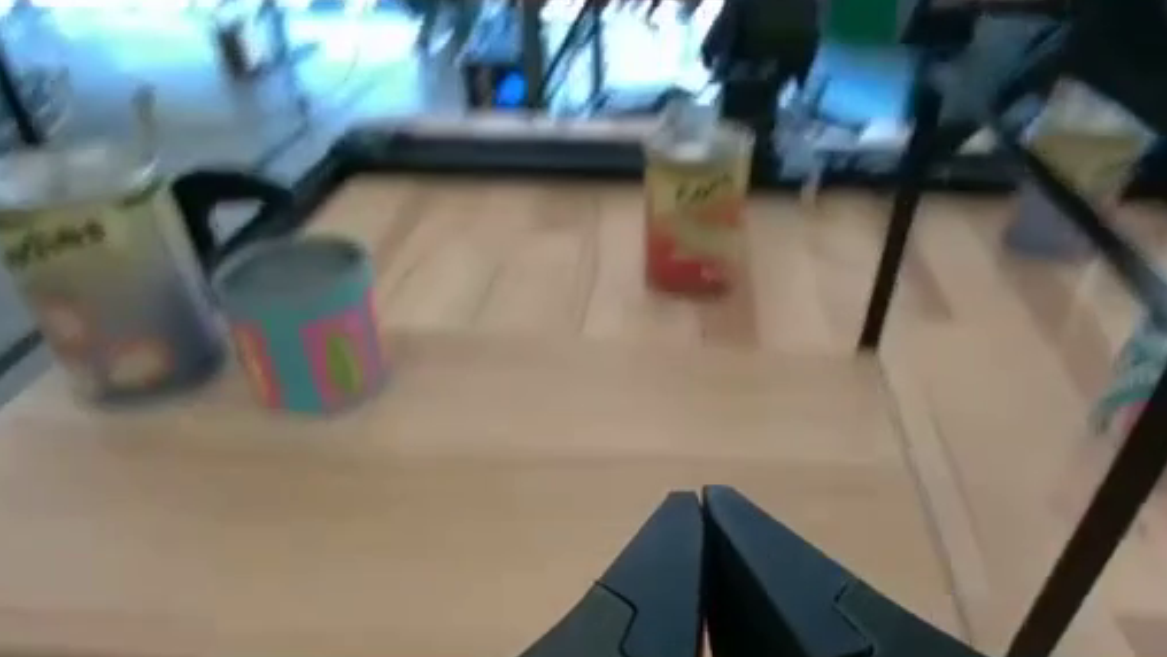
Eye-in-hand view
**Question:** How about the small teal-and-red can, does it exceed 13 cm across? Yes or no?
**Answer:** No

